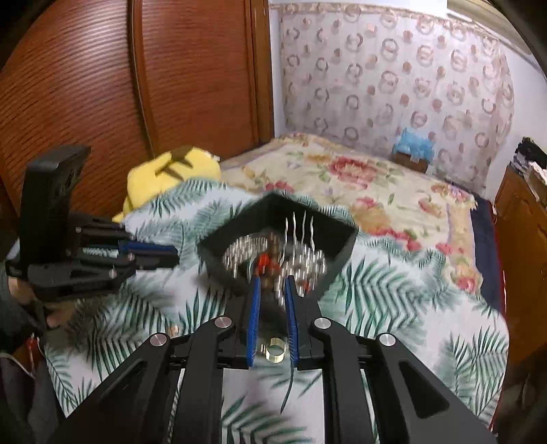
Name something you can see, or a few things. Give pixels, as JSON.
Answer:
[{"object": "gold ring", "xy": [275, 348]}]

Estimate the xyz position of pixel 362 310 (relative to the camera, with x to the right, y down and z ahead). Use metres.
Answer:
(0.098, 0.087, 0.203)

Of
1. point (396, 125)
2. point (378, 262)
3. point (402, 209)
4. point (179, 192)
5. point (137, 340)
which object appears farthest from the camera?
point (396, 125)

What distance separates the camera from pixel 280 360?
171mm

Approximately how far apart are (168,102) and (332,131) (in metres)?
1.634

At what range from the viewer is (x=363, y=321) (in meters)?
0.194

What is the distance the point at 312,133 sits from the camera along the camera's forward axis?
2.035 metres

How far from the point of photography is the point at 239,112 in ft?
3.611

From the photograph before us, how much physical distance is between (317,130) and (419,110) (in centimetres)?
107.1

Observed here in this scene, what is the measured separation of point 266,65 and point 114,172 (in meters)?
1.761

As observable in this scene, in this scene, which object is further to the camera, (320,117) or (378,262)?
(320,117)

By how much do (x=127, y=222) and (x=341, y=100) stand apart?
199.8cm

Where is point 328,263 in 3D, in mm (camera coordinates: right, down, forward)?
(70, 41, 253)

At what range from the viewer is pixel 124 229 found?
18.5 cm

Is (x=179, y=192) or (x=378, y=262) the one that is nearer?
(x=378, y=262)

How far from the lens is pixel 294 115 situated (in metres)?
2.025

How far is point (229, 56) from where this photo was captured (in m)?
0.841

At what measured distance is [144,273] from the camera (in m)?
0.257
